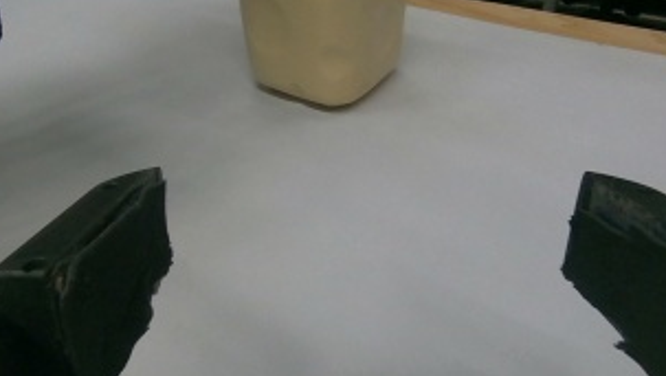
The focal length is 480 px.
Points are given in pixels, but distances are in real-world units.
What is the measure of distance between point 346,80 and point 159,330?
0.17m

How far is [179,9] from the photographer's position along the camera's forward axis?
429 mm

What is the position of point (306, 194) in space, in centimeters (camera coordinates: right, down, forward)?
(-1.3, 0.3, 23.8)

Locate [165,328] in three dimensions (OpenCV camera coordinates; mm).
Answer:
(-64, 54, 183)

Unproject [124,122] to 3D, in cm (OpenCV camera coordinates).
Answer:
(-12.9, -4.1, 29.0)

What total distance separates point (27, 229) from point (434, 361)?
0.631 feet

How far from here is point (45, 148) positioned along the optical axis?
0.892 ft

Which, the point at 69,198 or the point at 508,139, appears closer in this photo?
the point at 69,198

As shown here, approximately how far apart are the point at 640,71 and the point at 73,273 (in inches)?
14.49

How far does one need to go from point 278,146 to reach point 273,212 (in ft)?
0.17

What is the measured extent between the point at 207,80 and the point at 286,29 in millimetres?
88

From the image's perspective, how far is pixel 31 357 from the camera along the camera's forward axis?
62mm

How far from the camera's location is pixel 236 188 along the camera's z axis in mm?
242

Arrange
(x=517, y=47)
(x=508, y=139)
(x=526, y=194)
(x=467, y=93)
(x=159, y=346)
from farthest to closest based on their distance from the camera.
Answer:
(x=517, y=47) > (x=467, y=93) > (x=508, y=139) > (x=526, y=194) > (x=159, y=346)

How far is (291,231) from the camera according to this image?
219 millimetres

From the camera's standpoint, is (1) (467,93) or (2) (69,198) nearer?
(2) (69,198)

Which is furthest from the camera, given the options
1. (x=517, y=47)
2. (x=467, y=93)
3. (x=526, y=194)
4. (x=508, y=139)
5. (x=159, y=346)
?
(x=517, y=47)

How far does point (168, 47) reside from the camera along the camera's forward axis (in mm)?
368

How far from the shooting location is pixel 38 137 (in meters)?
0.28

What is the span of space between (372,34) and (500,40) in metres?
0.14

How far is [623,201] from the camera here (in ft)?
0.26

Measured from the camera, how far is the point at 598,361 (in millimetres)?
170

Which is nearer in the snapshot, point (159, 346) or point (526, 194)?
point (159, 346)
